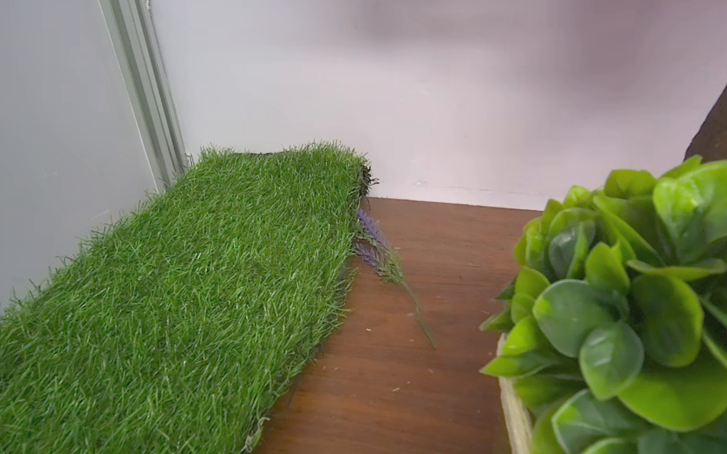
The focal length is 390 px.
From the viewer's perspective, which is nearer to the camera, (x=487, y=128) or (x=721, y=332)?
(x=721, y=332)

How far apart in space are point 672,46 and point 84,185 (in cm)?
59.8

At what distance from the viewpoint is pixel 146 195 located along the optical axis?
48.1 cm

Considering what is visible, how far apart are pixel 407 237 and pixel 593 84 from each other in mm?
248

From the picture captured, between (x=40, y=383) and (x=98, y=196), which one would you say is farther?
(x=98, y=196)

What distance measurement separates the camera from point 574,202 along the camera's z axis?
0.160 meters

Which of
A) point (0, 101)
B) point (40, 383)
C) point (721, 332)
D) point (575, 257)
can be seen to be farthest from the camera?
point (0, 101)

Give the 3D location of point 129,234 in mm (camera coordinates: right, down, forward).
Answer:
(-202, 8, 343)

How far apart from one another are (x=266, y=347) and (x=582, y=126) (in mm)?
399

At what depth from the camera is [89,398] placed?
21.3cm

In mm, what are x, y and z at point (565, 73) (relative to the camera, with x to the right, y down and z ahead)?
(215, -149, 417)

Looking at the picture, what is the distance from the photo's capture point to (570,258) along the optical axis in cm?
13.4

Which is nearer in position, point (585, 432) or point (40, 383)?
point (585, 432)

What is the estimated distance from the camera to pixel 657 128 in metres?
0.421

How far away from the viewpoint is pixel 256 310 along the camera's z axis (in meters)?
0.282

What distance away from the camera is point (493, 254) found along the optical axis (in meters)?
0.398

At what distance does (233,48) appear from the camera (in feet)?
1.536

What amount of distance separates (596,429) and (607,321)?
0.030m

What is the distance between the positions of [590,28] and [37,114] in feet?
1.696

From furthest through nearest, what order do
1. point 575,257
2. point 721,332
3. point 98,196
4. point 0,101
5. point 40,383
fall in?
point 98,196, point 0,101, point 40,383, point 575,257, point 721,332

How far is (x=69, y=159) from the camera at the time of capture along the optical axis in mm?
385

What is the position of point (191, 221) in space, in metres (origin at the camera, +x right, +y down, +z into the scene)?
(-0.159, -0.002, 0.370)

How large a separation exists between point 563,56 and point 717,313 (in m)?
0.383
